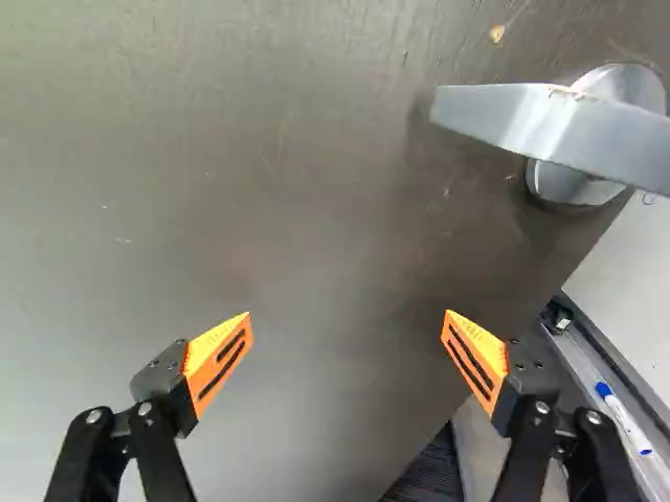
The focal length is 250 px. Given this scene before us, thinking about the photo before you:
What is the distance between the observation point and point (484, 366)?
128 mm

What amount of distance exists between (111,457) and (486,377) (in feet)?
0.57

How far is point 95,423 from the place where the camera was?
3.81 inches

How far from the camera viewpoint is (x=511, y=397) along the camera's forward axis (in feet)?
0.36

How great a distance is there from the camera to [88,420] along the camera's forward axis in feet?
0.32

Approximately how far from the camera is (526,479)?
79 millimetres

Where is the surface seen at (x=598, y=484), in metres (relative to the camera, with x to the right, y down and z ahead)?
(0.084, 0.074, 0.077)

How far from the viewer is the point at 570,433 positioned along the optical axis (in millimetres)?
98

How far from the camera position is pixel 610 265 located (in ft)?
1.69

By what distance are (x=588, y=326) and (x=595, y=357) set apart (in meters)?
0.06

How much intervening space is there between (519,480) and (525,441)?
0.02 meters

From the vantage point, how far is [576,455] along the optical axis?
0.322ft

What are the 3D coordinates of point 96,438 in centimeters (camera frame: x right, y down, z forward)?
(-9.4, 6.8, 9.1)

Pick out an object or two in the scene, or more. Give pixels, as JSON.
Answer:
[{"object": "silver lever handle", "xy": [522, 120]}, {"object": "marker", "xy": [625, 417]}]

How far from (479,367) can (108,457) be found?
0.17m
